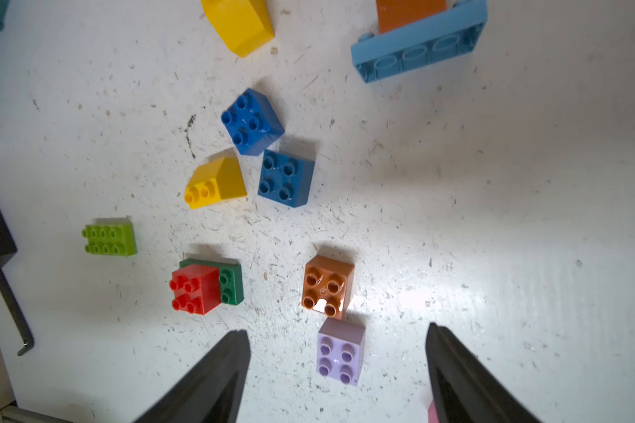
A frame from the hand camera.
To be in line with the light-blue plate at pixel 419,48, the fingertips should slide 4.3 cm right.
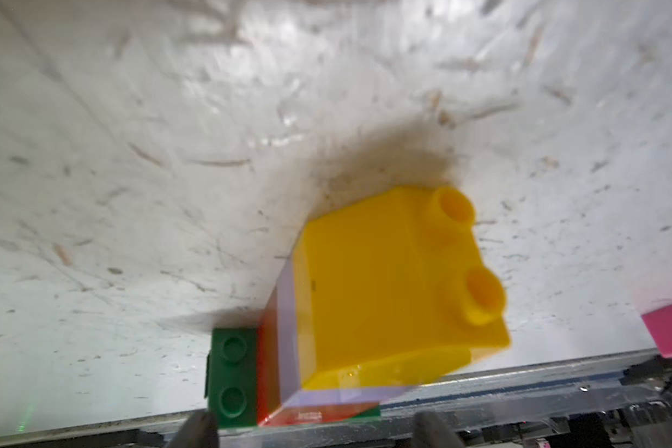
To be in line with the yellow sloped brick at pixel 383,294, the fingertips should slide 1.3 cm right.
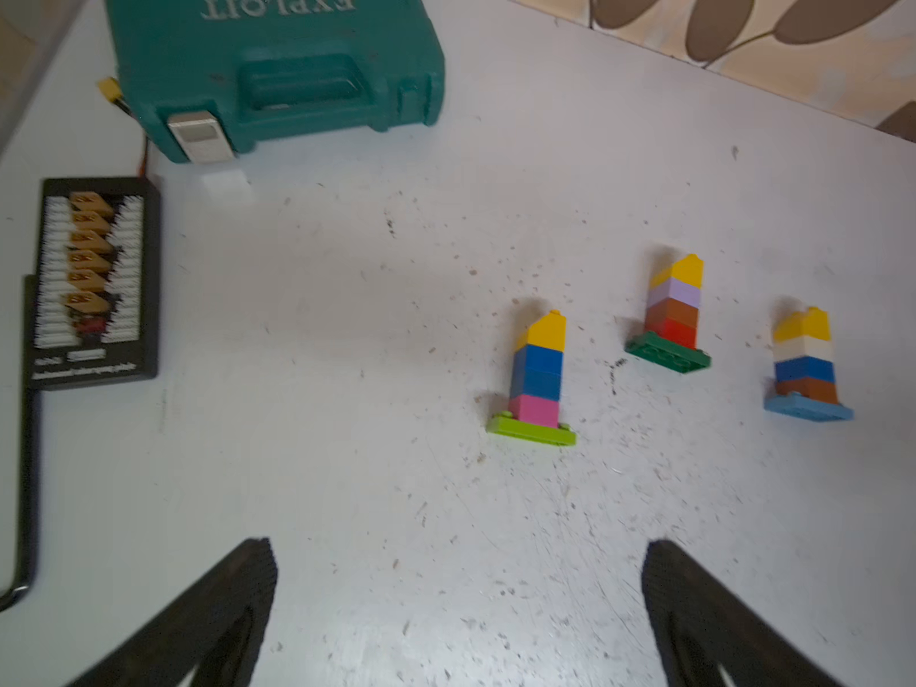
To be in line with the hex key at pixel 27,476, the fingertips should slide 27.7 cm left.
